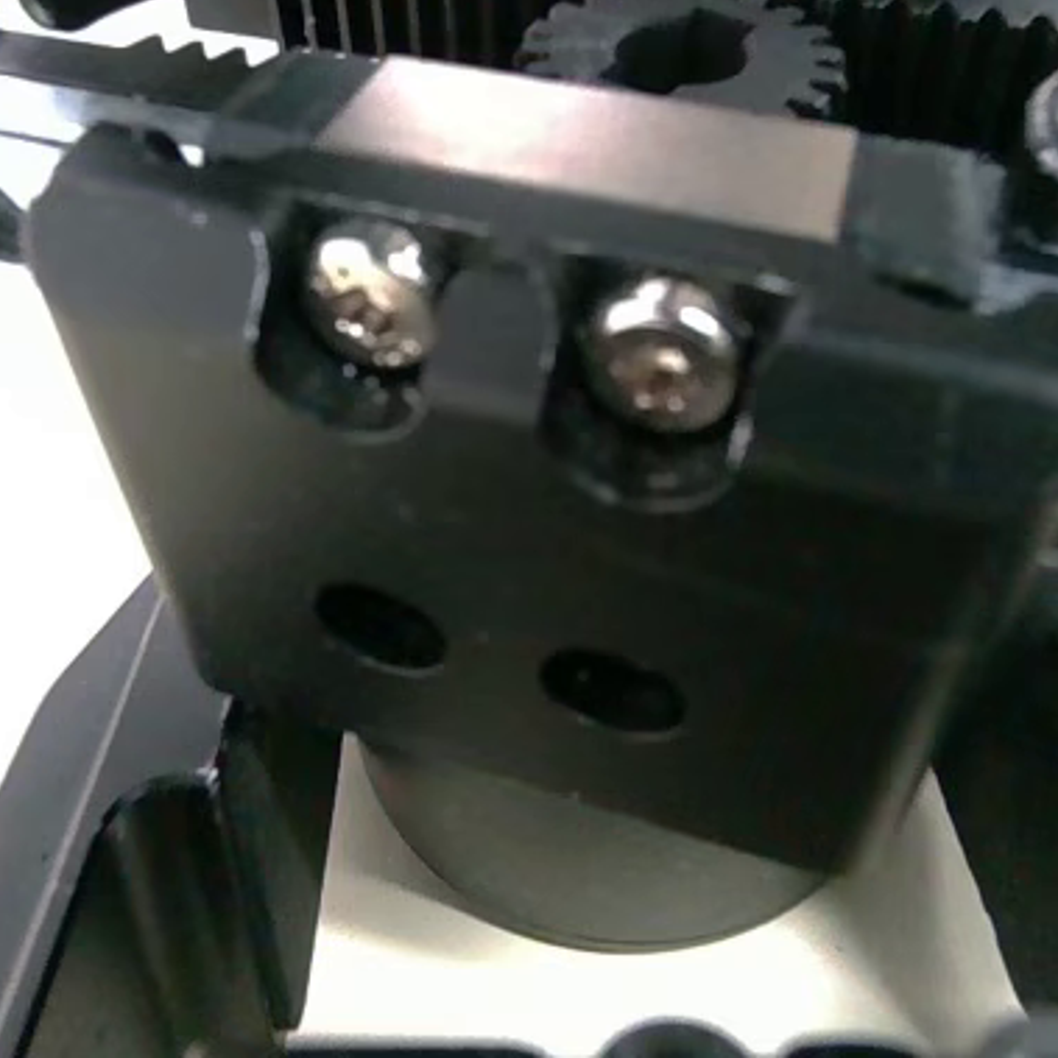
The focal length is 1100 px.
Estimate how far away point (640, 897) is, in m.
0.073
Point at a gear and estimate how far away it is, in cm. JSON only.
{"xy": [721, 46], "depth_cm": 5.7}
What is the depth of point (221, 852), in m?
0.061
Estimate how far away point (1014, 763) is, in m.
0.068
